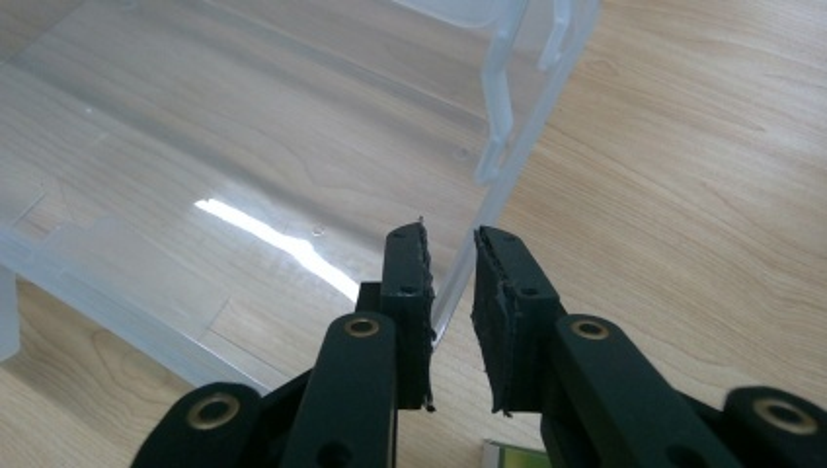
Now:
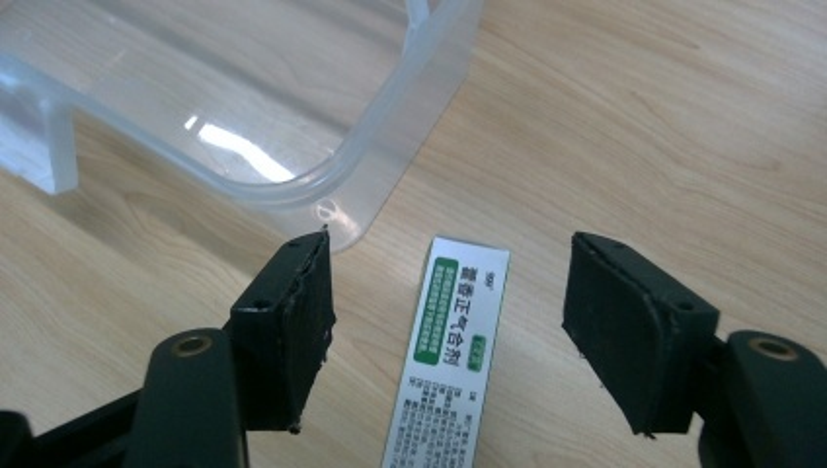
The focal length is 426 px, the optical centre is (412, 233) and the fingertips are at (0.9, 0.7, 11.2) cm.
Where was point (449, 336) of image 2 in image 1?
out of view
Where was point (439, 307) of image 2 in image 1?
out of view
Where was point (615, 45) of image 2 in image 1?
[673, 130]
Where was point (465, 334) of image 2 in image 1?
out of view
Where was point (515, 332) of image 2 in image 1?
out of view
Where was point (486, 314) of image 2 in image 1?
out of view
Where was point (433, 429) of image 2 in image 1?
out of view
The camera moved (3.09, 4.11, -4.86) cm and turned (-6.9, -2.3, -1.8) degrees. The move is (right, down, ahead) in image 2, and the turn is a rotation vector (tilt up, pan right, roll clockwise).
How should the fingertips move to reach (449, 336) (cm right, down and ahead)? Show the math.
In image 1: out of view, so can't triangulate
Depth ≈ 13.7 cm
Right of the camera = (x - centre x) × depth / focal length = (449 - 412) × 13.7 / 426 = 1.2 cm
Down from the camera = (y - centre y) × depth / focal length = (336 - 233) × 13.7 / 426 = 3.3 cm
Offset = (right, down, depth) - fingertips = (1.2, 3.3, 13.7) - (0.9, 0.7, 11.2) = (0.3, 2.6, 2.5) cm
Is that point where the fingertips would close? no
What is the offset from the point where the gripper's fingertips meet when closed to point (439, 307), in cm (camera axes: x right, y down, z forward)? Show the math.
In image 1: out of view, so can't triangulate
Depth ≈ 14.0 cm
Right of the camera = (x - centre x) × depth / focal length = (439 - 412) × 14.0 / 426 = 0.9 cm
Down from the camera = (y - centre y) × depth / focal length = (307 - 233) × 14.0 / 426 = 2.4 cm
Offset = (right, down, depth) - fingertips = (0.9, 2.4, 14.0) - (0.9, 0.7, 11.2) = (0.0, 1.7, 2.8) cm
Is that point where the fingertips would close? no
